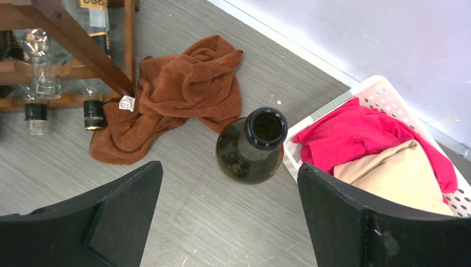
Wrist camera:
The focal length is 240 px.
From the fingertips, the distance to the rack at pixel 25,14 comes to 21.7 cm.
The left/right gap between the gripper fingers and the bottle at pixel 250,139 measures 1.5 cm right.
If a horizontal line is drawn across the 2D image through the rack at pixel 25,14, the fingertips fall below it.
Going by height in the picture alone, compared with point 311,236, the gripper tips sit higher.
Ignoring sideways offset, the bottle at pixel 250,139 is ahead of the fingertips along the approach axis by 1.8 cm.
